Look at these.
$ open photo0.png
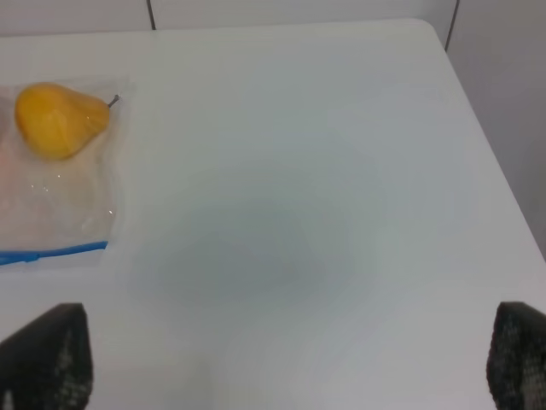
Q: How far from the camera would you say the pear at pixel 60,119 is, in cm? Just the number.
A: 46.1
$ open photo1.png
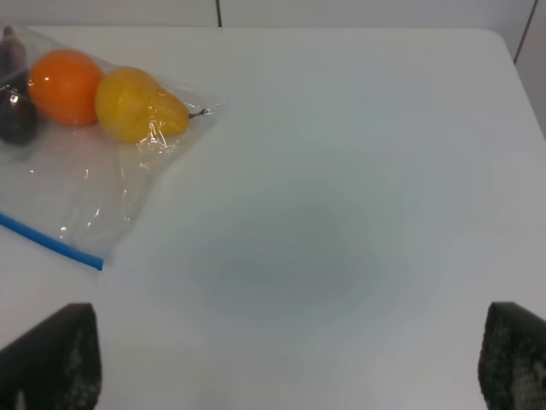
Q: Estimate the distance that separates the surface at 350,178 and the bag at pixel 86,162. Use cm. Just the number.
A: 26.6
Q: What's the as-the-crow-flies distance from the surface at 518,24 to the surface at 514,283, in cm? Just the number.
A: 39.2
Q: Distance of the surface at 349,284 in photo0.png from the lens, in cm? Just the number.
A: 42.9
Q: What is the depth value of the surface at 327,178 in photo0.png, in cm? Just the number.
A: 50.3
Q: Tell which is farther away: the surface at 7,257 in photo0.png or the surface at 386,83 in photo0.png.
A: surface at 386,83 in photo0.png
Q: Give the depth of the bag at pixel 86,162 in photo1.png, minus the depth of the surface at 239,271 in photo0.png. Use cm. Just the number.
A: 9.1
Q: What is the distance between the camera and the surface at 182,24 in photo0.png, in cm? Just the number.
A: 67.3
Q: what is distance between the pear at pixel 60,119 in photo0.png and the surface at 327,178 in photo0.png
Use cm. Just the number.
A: 24.8
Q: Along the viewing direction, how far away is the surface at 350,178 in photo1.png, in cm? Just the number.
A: 50.5
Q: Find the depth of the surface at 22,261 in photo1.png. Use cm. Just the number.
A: 45.9
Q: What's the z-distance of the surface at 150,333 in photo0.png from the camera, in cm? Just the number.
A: 40.7
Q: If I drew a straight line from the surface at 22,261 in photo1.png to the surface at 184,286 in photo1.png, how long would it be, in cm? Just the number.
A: 14.8
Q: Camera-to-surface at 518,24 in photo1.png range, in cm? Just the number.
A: 66.3
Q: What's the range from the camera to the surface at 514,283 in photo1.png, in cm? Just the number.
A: 42.6
